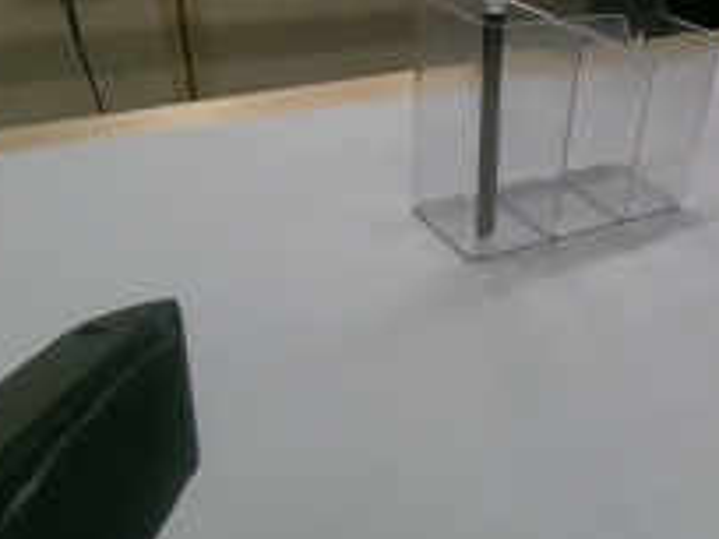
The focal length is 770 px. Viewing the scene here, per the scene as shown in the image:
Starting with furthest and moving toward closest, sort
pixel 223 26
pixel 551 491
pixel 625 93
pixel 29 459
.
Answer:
pixel 223 26 → pixel 625 93 → pixel 551 491 → pixel 29 459

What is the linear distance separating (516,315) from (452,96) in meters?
0.090

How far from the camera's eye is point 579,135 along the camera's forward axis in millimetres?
309

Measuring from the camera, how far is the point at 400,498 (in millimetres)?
219

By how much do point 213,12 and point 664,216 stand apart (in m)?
1.329

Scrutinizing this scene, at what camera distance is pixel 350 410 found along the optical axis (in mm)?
251

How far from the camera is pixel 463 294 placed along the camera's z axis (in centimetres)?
30.6

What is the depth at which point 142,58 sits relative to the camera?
1.501 m

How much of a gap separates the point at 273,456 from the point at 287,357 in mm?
47

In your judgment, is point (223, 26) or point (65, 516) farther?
point (223, 26)

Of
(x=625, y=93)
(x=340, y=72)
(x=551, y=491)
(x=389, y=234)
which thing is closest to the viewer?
(x=551, y=491)

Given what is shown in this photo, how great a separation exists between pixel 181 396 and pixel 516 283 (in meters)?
0.237

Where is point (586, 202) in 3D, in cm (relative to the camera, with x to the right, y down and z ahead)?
(10.2, -3.0, 33.2)

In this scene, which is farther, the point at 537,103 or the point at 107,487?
the point at 537,103

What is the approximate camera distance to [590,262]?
1.064ft

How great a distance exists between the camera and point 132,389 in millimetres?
80

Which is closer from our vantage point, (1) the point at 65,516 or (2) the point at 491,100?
(1) the point at 65,516

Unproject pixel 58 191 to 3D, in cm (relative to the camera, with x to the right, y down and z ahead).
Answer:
(-14.0, -3.7, 38.5)

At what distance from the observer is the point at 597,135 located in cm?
31.4

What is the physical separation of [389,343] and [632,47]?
15.4cm

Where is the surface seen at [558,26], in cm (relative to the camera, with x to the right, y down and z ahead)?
(7.4, -9.1, 27.7)

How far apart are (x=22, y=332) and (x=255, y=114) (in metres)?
0.273

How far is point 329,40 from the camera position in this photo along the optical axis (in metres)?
1.658
